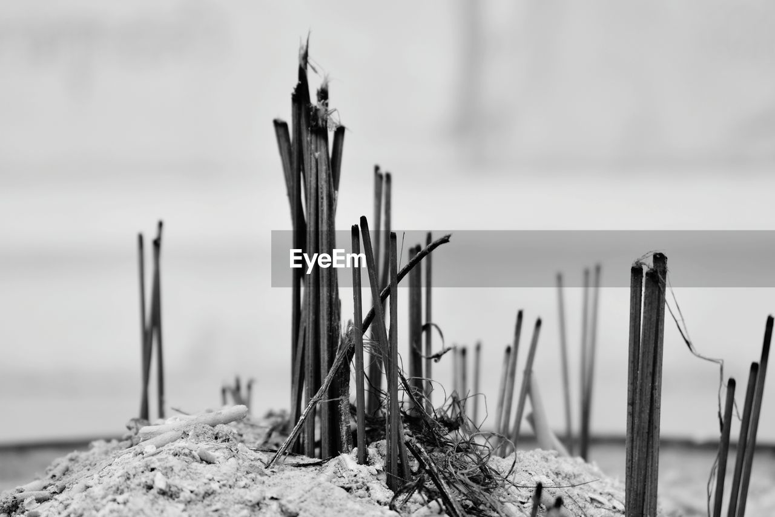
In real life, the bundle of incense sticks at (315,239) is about 11.1 centimetres long.
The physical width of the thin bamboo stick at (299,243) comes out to 0.3 centimetres.
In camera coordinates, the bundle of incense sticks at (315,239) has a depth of 31.4 centimetres.
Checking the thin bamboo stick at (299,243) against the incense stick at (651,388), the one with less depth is the incense stick.
